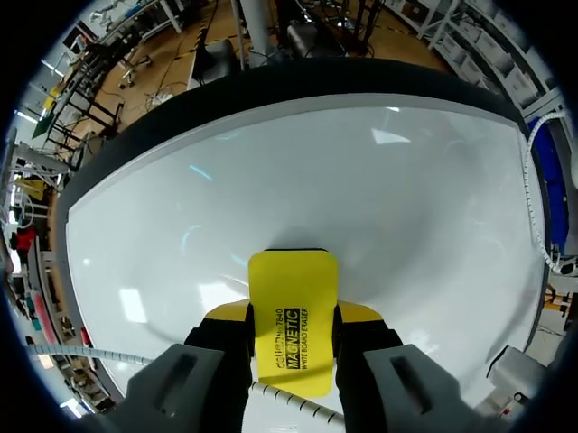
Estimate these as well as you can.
**Question:** Along the viewing direction, how far away is the point at (399, 327)?
**Answer:** It's 11.7 centimeters away.

**Question:** Checking: how far is the point at (351, 289) from my camera right now?
**Answer:** Roughly 12.2 centimeters.

**Question:** depth of the point at (386, 93)
**Answer:** I'd estimate 13.3 centimeters.

